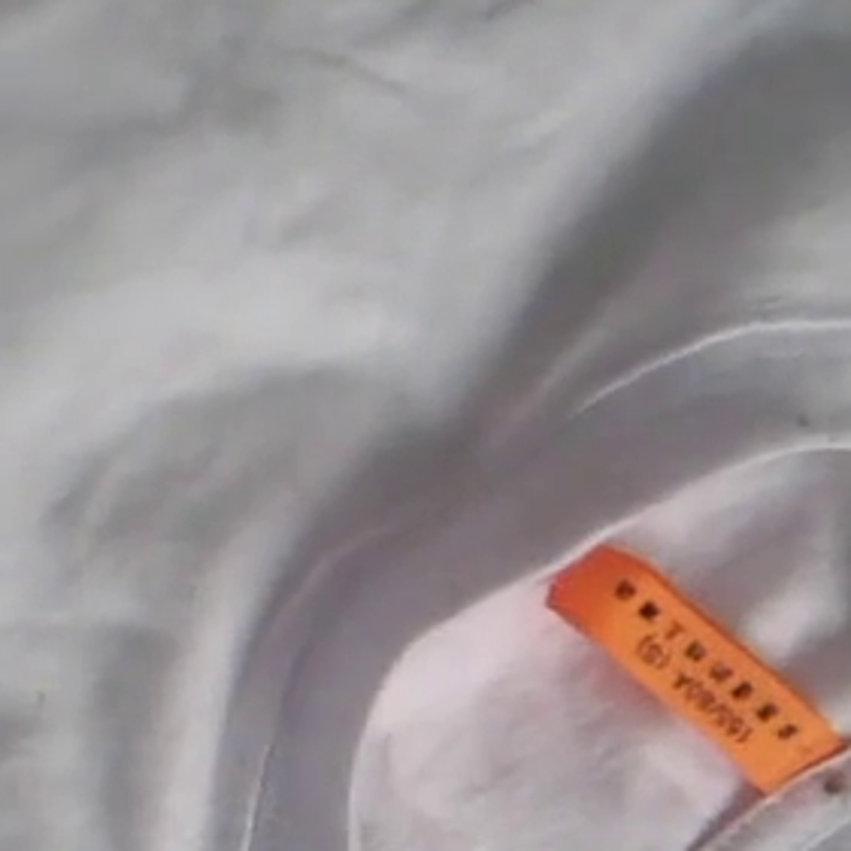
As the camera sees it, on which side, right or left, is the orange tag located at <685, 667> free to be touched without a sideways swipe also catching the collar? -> right
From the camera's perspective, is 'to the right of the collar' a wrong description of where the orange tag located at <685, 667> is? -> no
